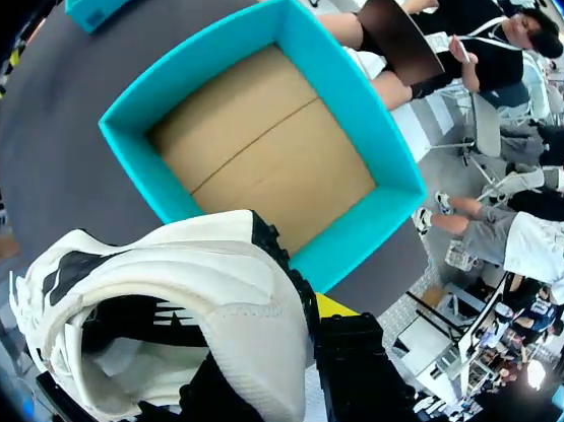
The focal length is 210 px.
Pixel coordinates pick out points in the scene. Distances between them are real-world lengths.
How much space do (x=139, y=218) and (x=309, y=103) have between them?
0.38 metres

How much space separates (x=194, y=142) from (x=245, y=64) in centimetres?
16.6

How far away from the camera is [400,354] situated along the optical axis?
1604mm

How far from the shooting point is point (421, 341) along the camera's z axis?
1399 mm

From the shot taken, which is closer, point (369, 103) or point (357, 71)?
point (357, 71)

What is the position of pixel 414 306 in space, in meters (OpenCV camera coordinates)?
(1.220, 0.900, 1.575)

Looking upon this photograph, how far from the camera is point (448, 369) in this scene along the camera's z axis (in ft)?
3.24

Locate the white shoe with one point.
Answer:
[212,300]

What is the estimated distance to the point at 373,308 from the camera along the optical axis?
1.572 ft

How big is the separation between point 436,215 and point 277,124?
1355 mm

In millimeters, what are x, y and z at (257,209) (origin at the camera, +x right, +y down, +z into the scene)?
(-42, -3, 372)

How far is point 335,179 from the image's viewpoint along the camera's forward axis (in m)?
0.38

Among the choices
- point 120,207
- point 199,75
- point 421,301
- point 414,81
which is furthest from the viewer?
point 421,301

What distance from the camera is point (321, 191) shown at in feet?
1.26

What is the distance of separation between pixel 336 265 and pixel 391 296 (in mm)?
322

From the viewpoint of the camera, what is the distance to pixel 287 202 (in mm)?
378

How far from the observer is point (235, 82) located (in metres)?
0.32

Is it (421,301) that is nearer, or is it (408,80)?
(408,80)
